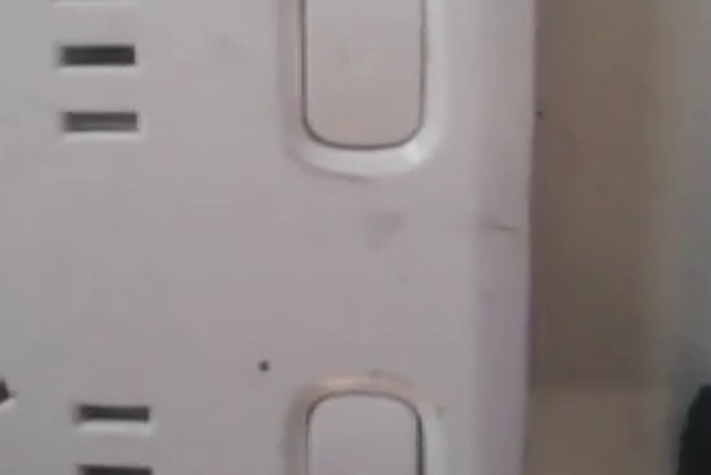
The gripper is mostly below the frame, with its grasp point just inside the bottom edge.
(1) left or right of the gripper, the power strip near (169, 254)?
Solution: left
